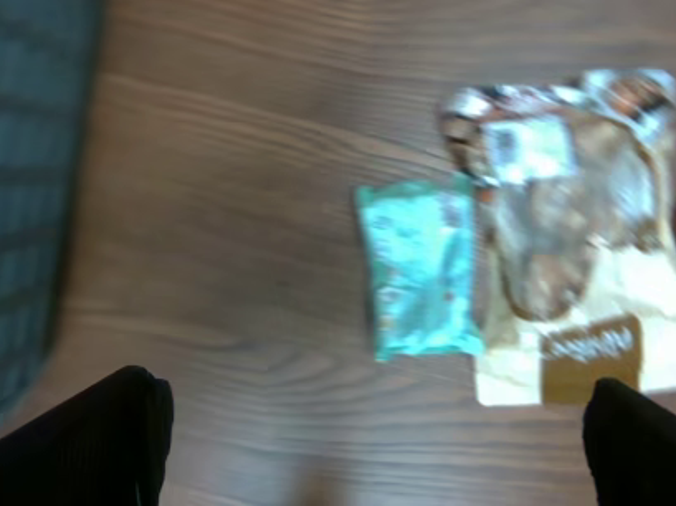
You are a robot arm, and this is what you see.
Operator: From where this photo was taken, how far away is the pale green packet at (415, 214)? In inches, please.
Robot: 14.1
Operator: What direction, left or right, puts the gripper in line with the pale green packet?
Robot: right
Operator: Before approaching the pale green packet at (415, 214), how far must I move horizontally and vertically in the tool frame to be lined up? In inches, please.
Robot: 1.1 to the right; 3.5 down
